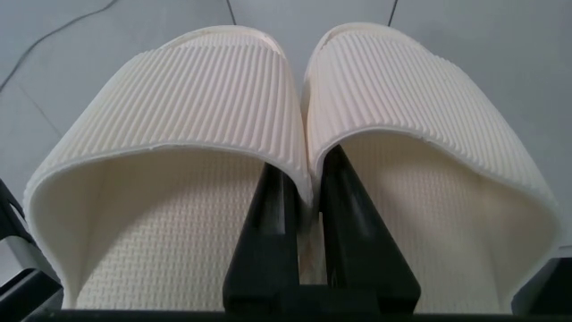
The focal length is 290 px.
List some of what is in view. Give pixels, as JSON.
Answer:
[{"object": "white slippers", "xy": [179, 116]}]

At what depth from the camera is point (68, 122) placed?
74.1 cm
